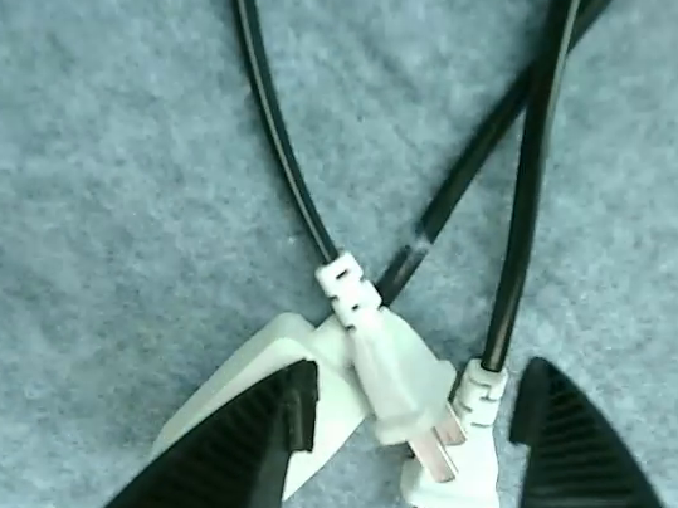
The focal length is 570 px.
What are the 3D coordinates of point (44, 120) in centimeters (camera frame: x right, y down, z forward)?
(-5.9, -2.7, 11.6)

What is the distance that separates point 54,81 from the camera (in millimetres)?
113

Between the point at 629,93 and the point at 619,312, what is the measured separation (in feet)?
0.155

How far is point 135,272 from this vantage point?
13.0 centimetres

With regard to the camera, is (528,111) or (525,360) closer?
(528,111)

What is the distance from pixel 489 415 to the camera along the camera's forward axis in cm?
13.1

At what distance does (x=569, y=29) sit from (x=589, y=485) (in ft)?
0.245

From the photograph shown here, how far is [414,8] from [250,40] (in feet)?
0.098

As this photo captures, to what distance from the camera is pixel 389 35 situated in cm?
10.4

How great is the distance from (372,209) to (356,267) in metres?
0.013

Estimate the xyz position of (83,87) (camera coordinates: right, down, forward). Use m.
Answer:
(-0.049, -0.032, 0.113)

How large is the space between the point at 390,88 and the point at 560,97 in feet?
0.105

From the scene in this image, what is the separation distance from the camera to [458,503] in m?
0.136

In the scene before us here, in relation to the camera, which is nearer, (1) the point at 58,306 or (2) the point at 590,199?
(2) the point at 590,199

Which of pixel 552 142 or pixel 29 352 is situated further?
pixel 29 352

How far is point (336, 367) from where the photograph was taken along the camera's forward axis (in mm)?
125

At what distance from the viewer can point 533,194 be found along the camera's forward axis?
0.110 m

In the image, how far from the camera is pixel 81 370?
143 mm

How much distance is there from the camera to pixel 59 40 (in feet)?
0.360

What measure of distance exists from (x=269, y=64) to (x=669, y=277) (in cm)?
9.3

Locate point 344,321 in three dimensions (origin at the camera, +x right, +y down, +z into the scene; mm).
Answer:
(1, 15, 122)
